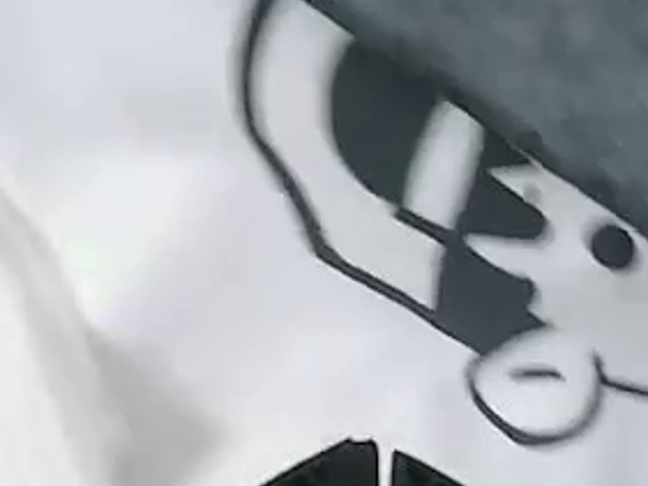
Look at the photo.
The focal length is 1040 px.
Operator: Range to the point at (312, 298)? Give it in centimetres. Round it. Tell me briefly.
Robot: The point at (312, 298) is at a depth of 21 cm.
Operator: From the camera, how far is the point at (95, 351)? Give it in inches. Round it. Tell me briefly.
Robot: The range from the camera to the point at (95, 351) is 8 in.
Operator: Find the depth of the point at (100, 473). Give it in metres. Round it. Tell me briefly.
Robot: Looking through the camera, the point at (100, 473) is about 0.22 m away.
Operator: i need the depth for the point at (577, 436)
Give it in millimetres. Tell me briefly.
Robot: The camera is separated from the point at (577, 436) by 211 mm.
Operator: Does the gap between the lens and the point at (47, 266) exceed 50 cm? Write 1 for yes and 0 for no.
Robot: 0
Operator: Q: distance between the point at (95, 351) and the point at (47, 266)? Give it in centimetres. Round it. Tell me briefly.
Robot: A string stretched from the point at (95, 351) to the point at (47, 266) would measure 2 cm.
